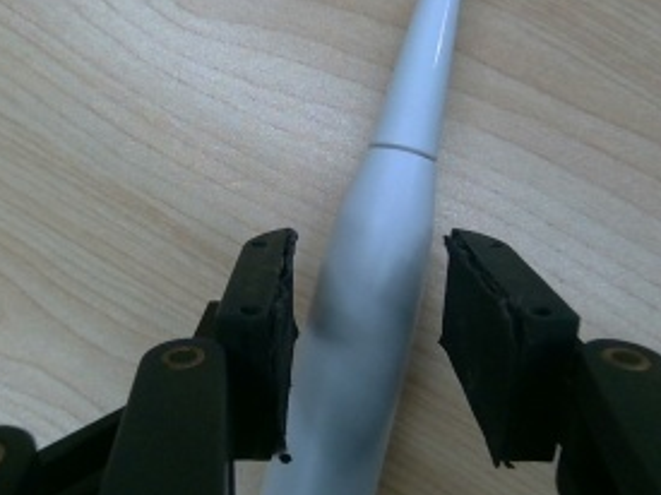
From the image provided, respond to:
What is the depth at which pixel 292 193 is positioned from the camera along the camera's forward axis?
0.131 meters

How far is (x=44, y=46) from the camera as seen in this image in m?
0.134

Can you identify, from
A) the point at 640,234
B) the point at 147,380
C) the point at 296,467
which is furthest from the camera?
the point at 640,234

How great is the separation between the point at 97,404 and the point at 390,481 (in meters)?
0.076

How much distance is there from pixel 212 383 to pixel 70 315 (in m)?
0.087

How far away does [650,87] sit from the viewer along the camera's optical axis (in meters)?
0.127

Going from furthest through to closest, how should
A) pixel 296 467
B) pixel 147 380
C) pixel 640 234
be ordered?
pixel 640 234
pixel 296 467
pixel 147 380

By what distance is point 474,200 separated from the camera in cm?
12.9

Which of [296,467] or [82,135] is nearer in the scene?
[296,467]

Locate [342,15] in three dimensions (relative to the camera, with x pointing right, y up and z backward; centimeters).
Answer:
(0.3, 5.9, -13.1)

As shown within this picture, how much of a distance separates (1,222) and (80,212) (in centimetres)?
2.1

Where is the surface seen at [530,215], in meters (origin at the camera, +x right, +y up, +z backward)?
(0.049, 0.008, -0.129)

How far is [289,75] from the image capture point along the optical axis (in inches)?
5.17

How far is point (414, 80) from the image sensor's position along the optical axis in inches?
4.53

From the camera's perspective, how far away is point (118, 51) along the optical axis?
0.437ft

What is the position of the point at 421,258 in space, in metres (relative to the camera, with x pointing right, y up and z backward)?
(0.016, -0.002, -0.094)

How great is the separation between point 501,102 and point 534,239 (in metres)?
0.035

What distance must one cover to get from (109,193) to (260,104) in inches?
1.78

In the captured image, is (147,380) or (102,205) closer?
(147,380)

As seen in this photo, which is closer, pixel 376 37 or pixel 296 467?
pixel 296 467

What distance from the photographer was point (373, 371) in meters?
0.094

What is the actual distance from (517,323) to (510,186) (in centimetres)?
6.4

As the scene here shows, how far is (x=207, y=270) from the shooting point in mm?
132
